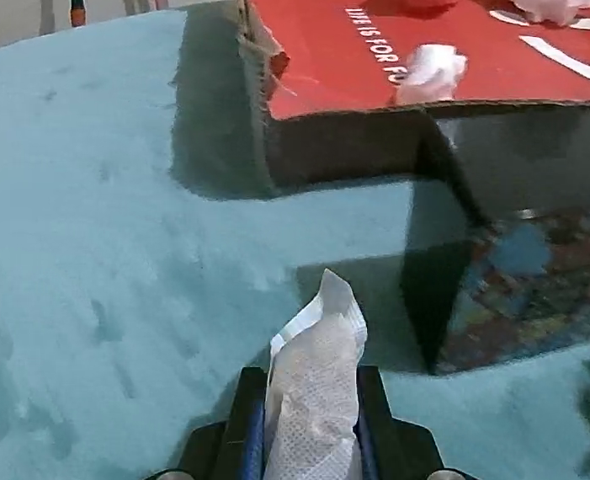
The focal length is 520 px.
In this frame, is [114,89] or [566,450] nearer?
[566,450]

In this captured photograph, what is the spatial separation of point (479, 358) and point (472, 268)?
0.045 m

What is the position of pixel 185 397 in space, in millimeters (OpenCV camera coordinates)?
(-33, 48, 150)

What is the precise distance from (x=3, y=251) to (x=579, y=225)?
8.41 inches

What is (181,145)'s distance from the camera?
24.5cm

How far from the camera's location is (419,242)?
0.145m

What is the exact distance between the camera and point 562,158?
120 mm

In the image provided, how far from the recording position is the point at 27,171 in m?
0.241

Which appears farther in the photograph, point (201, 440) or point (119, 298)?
point (119, 298)

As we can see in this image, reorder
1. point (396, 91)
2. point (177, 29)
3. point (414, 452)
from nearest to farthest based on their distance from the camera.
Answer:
point (414, 452) < point (396, 91) < point (177, 29)

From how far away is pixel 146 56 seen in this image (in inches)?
12.92

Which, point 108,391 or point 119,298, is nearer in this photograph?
point 108,391

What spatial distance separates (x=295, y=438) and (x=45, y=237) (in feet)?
0.520

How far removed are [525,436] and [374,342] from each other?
0.056 m

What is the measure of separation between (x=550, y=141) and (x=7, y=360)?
0.611 feet

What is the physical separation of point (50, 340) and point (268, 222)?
9.4 cm

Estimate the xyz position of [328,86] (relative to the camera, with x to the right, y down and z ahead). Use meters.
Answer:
(0.017, -0.077, 0.251)

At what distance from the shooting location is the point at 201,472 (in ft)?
0.268

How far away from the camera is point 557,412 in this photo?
5.42 inches

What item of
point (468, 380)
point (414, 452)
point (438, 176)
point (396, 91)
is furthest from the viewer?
point (396, 91)

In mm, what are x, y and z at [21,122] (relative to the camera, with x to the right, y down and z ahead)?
(-166, -72, 279)

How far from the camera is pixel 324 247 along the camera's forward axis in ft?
0.629

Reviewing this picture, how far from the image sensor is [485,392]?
146 millimetres
